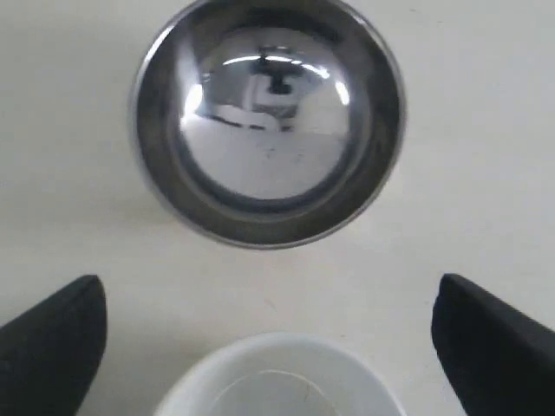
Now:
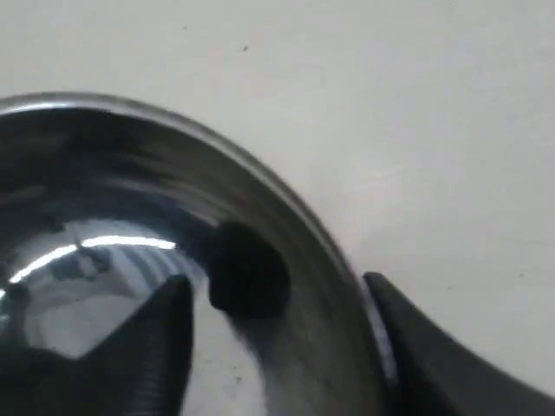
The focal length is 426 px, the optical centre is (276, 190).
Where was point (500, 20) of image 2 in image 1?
[429, 47]
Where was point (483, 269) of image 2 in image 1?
[403, 142]
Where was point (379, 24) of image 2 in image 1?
[380, 32]
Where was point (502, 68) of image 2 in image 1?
[426, 65]
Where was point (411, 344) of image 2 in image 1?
on the gripper
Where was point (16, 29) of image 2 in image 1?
out of view
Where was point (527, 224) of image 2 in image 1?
[423, 128]
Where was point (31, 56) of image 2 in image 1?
out of view
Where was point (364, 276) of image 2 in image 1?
on the gripper
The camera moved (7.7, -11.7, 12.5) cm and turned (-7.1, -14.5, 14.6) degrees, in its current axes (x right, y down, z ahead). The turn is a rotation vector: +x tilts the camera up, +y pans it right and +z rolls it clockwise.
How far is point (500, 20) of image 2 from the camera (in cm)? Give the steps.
Match in image 1: (429, 47)
Lens distortion: small
With the camera's turn undone = (429, 47) rotated by (7.1, 14.5, -14.6) degrees = (520, -95)
Shift in y = -95 - 20 = -115 px
Pixels from centre = -95 - 190 = -285 px
Depth = (focal length * move down - pixels from centre * move ahead) / shift = (426 * (-11.7) - (-285) * 12.5) / (-115) = (-4984.2 - (-3562.5)) / (-115) = -1421.7 / (-115) = 12.4 cm
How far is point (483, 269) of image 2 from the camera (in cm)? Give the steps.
Match in image 1: (403, 142)
Lens distortion: small
With the camera's turn undone = (403, 142) rotated by (7.1, 14.5, -14.6) degrees = (511, 29)
Shift in y = 29 - 269 = -240 px
Pixels from centre = 29 - 190 = -161 px
Depth = (focal length * move down - pixels from centre * move ahead) / shift = (426 * (-11.7) - (-161) * 12.5) / (-240) = (-4984.2 - (-2012.5)) / (-240) = -2971.7 / (-240) = 12.4 cm
